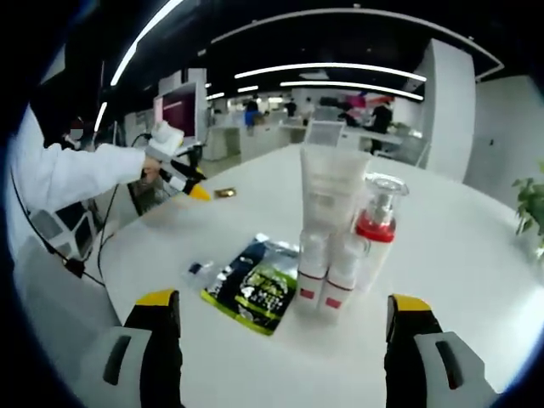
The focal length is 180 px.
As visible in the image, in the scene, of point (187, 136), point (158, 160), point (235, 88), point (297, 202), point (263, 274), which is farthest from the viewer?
point (235, 88)

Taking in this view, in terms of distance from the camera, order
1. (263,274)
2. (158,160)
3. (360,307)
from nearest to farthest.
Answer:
(360,307)
(263,274)
(158,160)

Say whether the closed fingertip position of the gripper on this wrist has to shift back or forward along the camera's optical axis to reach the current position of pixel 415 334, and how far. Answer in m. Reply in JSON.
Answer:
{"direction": "back", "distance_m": 0.079}

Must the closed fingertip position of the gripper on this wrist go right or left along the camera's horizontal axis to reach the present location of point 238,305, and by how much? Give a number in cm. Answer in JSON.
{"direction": "left", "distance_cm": 7.0}

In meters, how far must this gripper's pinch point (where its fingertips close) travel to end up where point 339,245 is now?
0.045

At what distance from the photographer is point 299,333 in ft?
0.574

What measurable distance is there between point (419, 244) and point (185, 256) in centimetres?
45.5

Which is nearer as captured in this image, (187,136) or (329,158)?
(329,158)

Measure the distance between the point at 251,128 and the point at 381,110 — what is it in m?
2.640

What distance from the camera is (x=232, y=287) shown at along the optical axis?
23.1cm

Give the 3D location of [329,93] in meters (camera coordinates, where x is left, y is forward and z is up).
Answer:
(-0.993, 3.191, 2.572)

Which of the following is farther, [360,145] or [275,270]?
[360,145]

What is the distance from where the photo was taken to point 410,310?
0.066 metres

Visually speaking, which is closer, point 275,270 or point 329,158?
point 329,158

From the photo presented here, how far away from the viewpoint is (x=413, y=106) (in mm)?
2748

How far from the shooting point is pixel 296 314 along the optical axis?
199 millimetres

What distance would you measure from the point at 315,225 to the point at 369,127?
3.729 m

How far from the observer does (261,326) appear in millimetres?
182

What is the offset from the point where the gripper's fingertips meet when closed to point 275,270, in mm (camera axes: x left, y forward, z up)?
(22, 130, -31)

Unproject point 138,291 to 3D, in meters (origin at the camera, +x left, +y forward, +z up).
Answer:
(0.238, 0.201, -0.131)

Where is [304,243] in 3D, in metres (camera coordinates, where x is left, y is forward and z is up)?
(-0.018, 0.152, -0.027)

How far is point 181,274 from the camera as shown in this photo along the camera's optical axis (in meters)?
0.245

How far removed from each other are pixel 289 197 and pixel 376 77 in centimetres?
416.6

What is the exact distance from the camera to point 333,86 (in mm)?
3094

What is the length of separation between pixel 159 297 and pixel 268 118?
3.100 m

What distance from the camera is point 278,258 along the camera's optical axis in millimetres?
279

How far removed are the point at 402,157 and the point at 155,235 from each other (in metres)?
2.322
